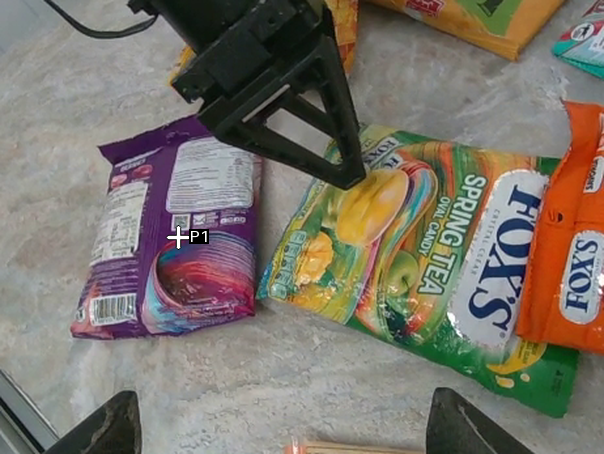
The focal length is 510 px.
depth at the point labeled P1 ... 32.6 cm.
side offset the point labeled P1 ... Left: 6.6 cm.
